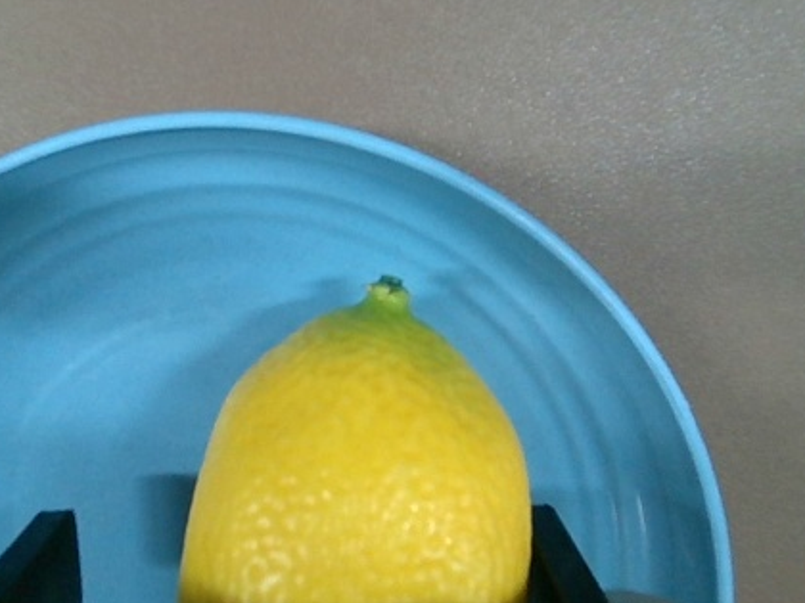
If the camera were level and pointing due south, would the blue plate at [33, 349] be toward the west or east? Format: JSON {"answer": "east"}
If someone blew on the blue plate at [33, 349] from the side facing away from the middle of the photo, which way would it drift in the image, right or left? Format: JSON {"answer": "right"}
